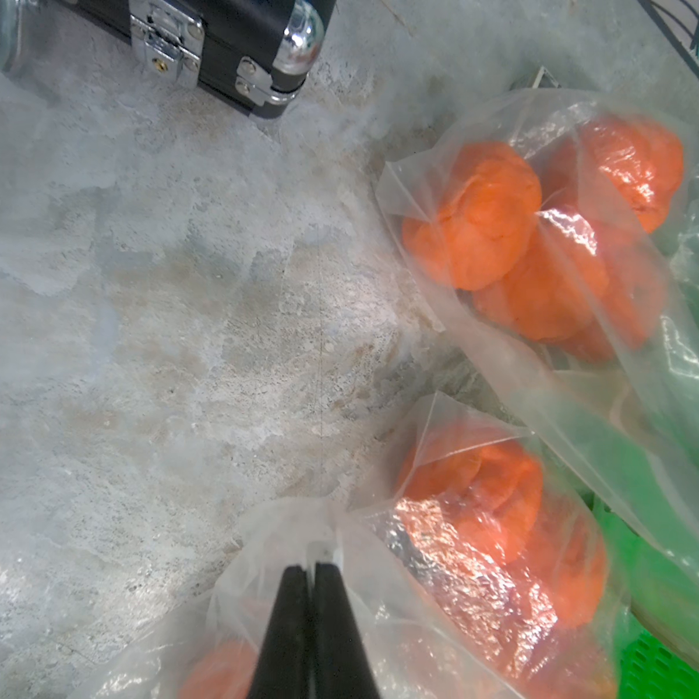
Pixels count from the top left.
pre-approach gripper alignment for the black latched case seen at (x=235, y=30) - left: 1.0 inches, then up: 4.8 inches
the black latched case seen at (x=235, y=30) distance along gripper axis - 4.4 inches
